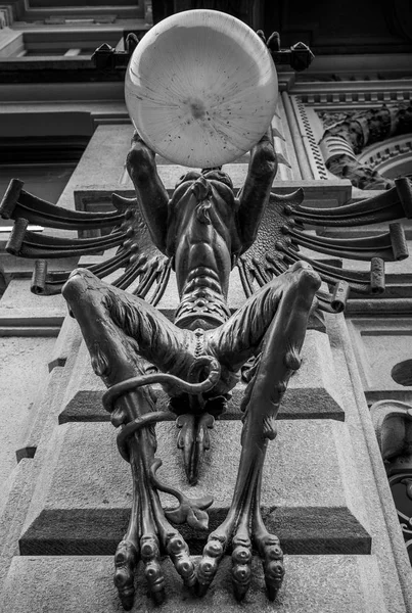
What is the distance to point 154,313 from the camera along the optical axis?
272cm

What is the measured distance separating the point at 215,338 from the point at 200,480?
533 mm

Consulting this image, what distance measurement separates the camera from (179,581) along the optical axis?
232 centimetres

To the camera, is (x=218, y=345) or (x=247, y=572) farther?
(x=218, y=345)

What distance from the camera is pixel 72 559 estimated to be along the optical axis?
8.21 feet

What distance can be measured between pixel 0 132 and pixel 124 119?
1611 millimetres

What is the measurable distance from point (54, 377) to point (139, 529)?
1619mm

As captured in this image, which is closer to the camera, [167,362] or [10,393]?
[167,362]

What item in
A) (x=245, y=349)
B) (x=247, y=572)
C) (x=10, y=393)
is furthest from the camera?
(x=10, y=393)

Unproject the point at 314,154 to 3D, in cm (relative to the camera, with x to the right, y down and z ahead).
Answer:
(102, -143, 707)

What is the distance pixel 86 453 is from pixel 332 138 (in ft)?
17.7

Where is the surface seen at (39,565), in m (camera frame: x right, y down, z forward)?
(-0.55, 0.86, 2.49)

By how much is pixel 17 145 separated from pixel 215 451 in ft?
21.7

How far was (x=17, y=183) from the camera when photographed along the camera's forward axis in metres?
3.22

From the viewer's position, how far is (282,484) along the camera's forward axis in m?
2.74

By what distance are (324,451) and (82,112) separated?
668 centimetres

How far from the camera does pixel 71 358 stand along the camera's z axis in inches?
152

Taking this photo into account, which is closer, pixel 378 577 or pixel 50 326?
pixel 378 577

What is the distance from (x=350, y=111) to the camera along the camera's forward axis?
27.8 ft

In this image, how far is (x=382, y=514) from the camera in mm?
2818

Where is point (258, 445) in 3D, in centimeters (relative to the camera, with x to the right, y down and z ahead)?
(17, 45, 241)

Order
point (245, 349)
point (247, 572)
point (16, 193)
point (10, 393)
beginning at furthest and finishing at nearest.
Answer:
point (10, 393), point (16, 193), point (245, 349), point (247, 572)

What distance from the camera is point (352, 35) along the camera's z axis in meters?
10.0
